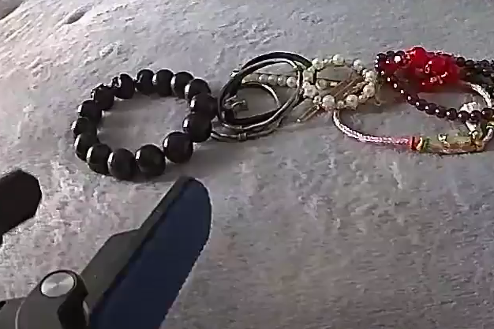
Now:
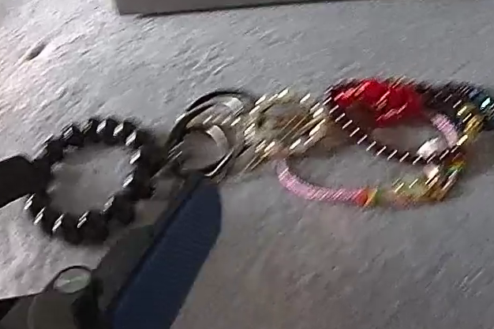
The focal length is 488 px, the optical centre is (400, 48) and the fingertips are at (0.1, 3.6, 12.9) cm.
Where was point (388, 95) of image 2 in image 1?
[431, 64]
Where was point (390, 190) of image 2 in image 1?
[436, 139]
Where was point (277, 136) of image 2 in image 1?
[330, 93]
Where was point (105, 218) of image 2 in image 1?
[161, 155]
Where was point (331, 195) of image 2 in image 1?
[384, 141]
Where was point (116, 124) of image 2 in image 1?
[171, 75]
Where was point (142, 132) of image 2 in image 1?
[198, 84]
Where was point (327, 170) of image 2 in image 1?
[376, 123]
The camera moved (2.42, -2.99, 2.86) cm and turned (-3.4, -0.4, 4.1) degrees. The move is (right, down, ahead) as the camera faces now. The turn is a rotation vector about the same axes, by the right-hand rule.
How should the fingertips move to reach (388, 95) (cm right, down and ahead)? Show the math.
Match in image 1: (431, 64)
Lens distortion: small
Corrected for the turn = (431, 64) rotated by (3.4, 0.4, -4.1) degrees = (434, 33)
Disparity in y = 33 - 95 = -62 px
Pixels from centre = 33 - 48 = -15 px
Depth = (focal length * move down - pixels from centre * move ahead) / disparity = (488 * (-2.99) - (-15) * 2.86) / (-62) = (-1459.12 - (-42.9)) / (-62) = -1416.22 / (-62) = 22.8 cm
Right of the camera = (x - centre x) * depth / focal length = (388 - 400) * 22.8 / 488 = -0.6 cm
Down from the camera = (y - centre y) * depth / focal length = (95 - 48) * 22.8 / 488 = 2.2 cm
From the fingertips = (right, down, depth) - fingertips = (-0.6, 2.2, 22.8) - (0.1, 3.6, 12.9) = (-0.7, -1.4, 9.9) cm
Would closing now pinch that exact spot? no
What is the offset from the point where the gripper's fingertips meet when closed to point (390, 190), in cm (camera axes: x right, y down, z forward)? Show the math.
Match in image 1: (436, 139)
Lens distortion: small
Corrected for the turn = (436, 139) rotated by (3.4, 0.4, -4.1) degrees = (444, 107)
Disparity in y = 107 - 190 = -83 px
Pixels from centre = 107 - 48 = 59 px
Depth = (focal length * move down - pixels from centre * move ahead) / disparity = (488 * (-2.99) - 59 * 2.86) / (-83) = (-1459.12 - 168.74) / (-83) = -1627.86 / (-83) = 19.6 cm
Right of the camera: about -0.4 cm
Down from the camera: about 5.9 cm
From the fingertips = (right, down, depth) - fingertips = (-0.4, 5.9, 19.6) - (0.1, 3.6, 12.9) = (-0.5, 2.3, 6.7) cm
Would closing now pinch that exact spot? no
